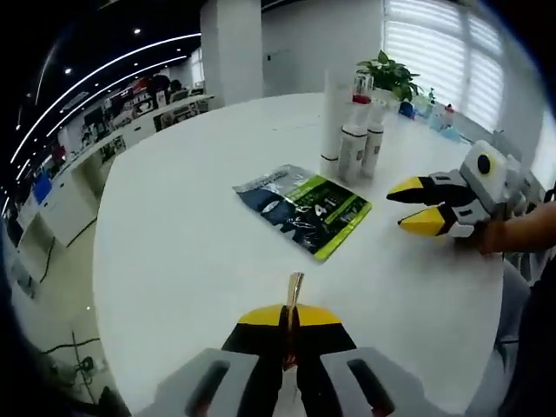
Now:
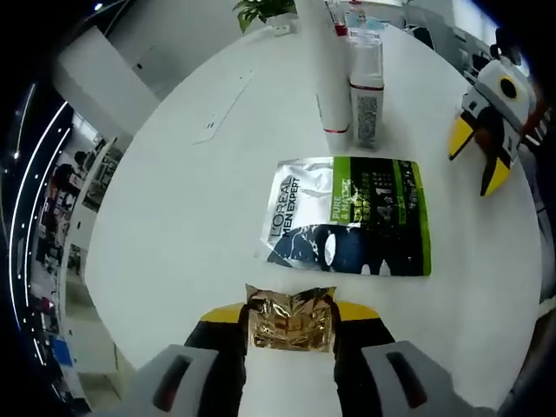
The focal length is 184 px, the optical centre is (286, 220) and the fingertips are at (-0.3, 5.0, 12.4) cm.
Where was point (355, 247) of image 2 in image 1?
[283, 213]
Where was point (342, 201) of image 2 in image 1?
[300, 193]
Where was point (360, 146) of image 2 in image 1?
[339, 178]
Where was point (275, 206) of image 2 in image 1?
[266, 177]
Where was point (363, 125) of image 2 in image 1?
[343, 160]
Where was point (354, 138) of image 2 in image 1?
[336, 169]
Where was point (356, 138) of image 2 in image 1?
[337, 170]
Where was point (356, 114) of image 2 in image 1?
[340, 150]
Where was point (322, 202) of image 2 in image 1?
[288, 187]
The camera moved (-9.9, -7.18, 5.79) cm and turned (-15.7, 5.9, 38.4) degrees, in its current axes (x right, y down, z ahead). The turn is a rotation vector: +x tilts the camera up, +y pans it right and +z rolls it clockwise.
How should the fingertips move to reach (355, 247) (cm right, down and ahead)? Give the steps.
Same point in image 1: (283, 213)
Lens distortion: small
Without the rotation = (283, 213) rotated by (15.7, -5.9, -38.4) degrees = (244, 174)
Shift in x = 244 - 355 = -111 px
Pixels from centre = 244 - 286 = -42 px
Depth = (focal length * move right - pixels from centre * move ahead) / shift = (184 * (-9.9) - (-42) * 5.79) / (-111) = (-1821.6 - (-243.18)) / (-111) = -1578.42 / (-111) = 14.2 cm
Right of the camera: about 5.7 cm
Down from the camera: about 2.2 cm
From the fingertips = (right, down, depth) - fingertips = (5.7, 2.2, 14.2) - (-0.3, 5.0, 12.4) = (6.0, -2.8, 1.8) cm
Is that point where the fingertips would close? no
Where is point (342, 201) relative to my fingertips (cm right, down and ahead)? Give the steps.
Same point in image 1: (300, 193)
Lens distortion: small
Without the rotation = (300, 193) rotated by (15.7, -5.9, -38.4) degrees = (244, 145)
Shift in x = 244 - 342 = -98 px
Pixels from centre = 244 - 286 = -42 px
Depth = (focal length * move right - pixels from centre * move ahead) / shift = (184 * (-9.9) - (-42) * 5.79) / (-98) = (-1821.6 - (-243.18)) / (-98) = -1578.42 / (-98) = 16.1 cm
Right of the camera: about 5.1 cm
Down from the camera: about -1.7 cm
From the fingertips = (right, down, depth) - fingertips = (5.1, -1.7, 16.1) - (-0.3, 5.0, 12.4) = (5.4, -6.7, 3.7) cm
Is that point where the fingertips would close? no
